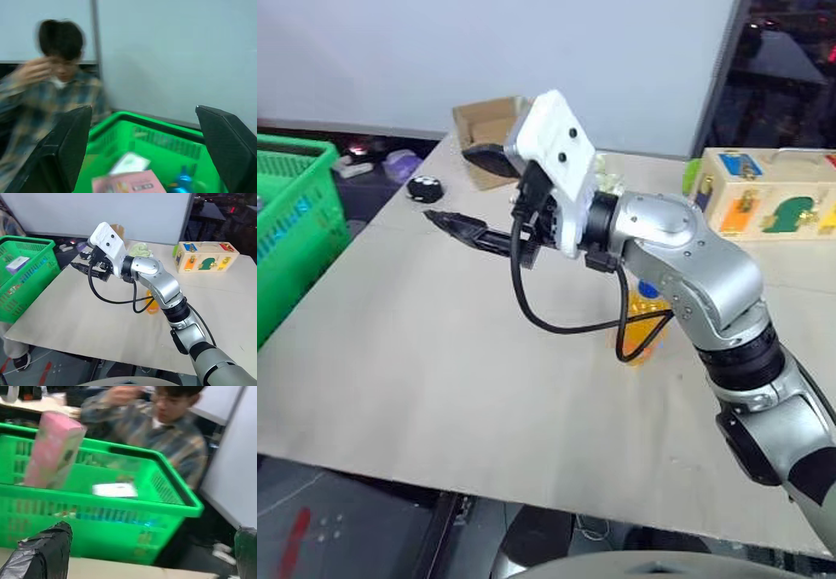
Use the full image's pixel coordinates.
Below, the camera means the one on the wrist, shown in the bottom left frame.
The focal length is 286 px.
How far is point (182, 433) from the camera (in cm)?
103.6
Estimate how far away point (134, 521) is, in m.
0.550
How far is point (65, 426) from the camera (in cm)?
45.2
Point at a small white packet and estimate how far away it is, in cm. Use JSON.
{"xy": [113, 490], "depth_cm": 67.0}
